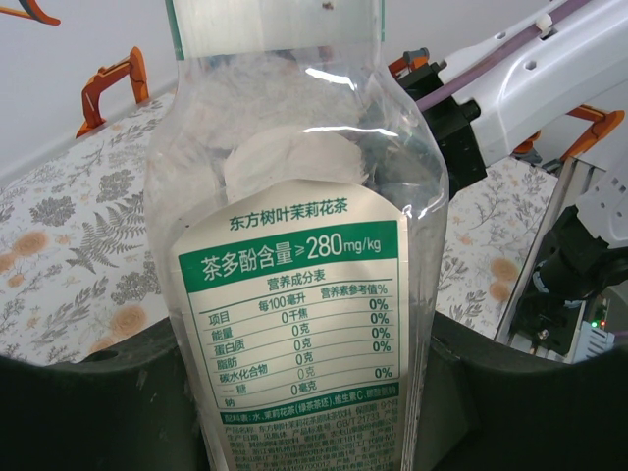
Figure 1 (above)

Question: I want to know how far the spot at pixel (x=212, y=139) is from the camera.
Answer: It's roughly 6.8 centimetres from the lens.

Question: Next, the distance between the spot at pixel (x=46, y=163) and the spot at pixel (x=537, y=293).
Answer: That's roughly 76.4 centimetres.

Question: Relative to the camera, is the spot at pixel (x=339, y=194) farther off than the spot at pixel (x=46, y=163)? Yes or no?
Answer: No

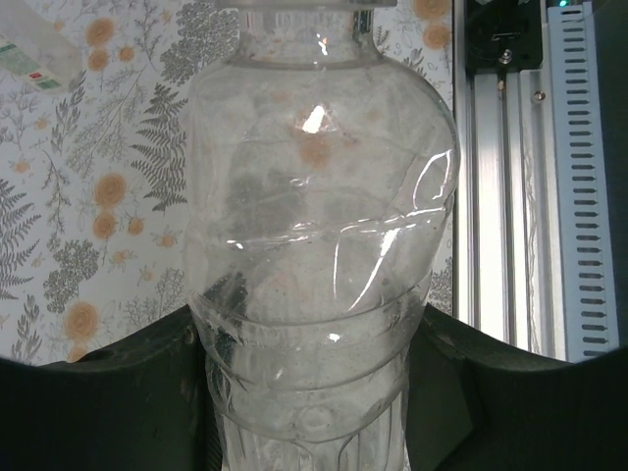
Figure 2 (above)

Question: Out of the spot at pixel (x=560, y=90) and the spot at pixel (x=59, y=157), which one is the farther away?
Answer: The spot at pixel (x=59, y=157) is more distant.

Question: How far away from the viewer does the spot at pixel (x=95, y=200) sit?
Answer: Estimated at 43.6 centimetres.

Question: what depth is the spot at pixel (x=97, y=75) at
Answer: 47.1 centimetres.

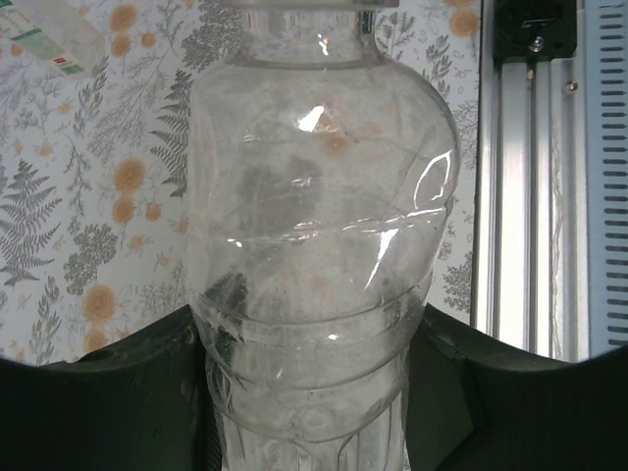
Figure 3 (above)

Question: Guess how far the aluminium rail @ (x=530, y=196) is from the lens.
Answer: Approximately 34.4 centimetres.

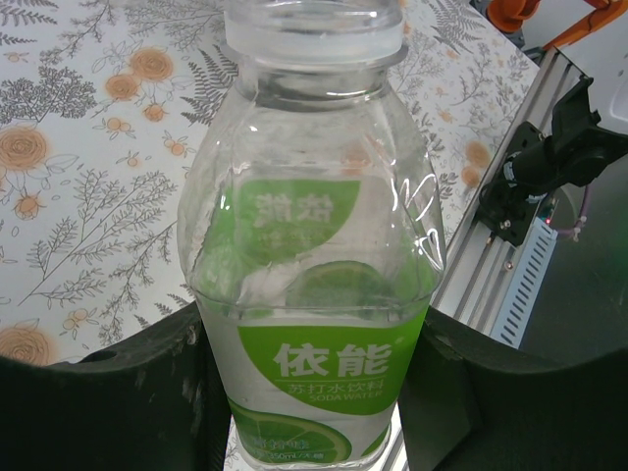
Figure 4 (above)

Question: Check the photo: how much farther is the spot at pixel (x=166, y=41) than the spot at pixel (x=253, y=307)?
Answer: Just about 32.7 centimetres.

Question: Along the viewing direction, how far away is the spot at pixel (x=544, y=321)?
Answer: 46.2 centimetres from the camera.

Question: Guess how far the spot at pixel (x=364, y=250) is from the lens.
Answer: The spot at pixel (x=364, y=250) sits about 7.8 centimetres away.

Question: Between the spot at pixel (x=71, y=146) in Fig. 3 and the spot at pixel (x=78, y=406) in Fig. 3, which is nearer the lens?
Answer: That would be the spot at pixel (x=78, y=406) in Fig. 3.

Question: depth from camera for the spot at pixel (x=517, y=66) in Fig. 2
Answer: The spot at pixel (x=517, y=66) in Fig. 2 sits about 37.2 centimetres away.

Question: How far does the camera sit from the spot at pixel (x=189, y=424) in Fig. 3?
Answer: About 8.9 centimetres.

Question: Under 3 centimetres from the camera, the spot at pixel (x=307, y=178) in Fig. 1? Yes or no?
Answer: No

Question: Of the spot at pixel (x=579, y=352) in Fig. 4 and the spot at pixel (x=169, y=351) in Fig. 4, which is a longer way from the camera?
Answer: I'd go with the spot at pixel (x=579, y=352) in Fig. 4.

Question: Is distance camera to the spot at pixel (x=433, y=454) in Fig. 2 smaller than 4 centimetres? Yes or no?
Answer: No

